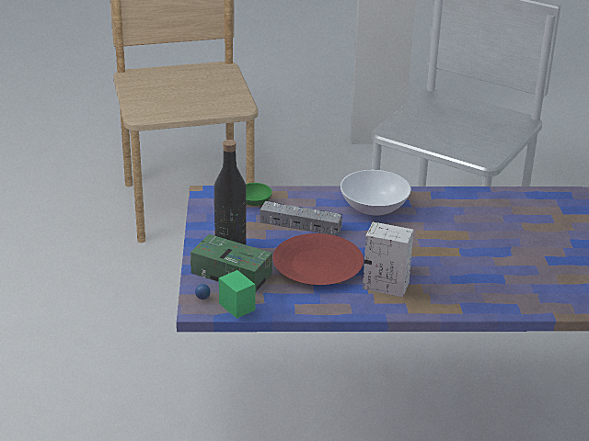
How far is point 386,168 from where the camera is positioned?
4376 millimetres

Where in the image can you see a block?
(236, 294)

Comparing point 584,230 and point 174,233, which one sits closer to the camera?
point 584,230

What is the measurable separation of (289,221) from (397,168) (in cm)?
155.2

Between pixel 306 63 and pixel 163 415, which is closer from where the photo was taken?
pixel 163 415

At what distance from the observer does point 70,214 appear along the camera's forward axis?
4.059m

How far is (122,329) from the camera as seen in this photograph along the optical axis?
351.4cm

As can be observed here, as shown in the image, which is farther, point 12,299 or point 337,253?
point 12,299

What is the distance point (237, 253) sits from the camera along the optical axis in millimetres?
2692

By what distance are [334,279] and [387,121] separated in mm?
1133

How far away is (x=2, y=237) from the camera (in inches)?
154.62

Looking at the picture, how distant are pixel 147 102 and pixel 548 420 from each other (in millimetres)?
1633

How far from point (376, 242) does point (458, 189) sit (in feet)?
1.812

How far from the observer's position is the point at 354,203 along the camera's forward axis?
2911mm

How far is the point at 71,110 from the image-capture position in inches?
186.19

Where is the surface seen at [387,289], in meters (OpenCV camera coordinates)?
(0.217, 0.161, 2.664)

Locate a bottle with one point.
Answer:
(230, 198)

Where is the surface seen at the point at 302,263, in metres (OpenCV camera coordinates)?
(0.019, 0.103, 2.765)

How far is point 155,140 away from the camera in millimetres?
4531
